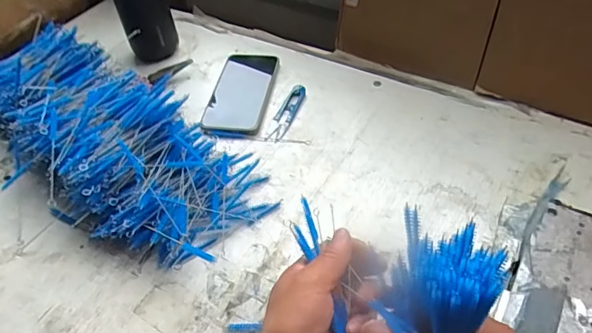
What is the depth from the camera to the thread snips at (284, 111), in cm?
61.4
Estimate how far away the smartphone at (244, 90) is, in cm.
65.4
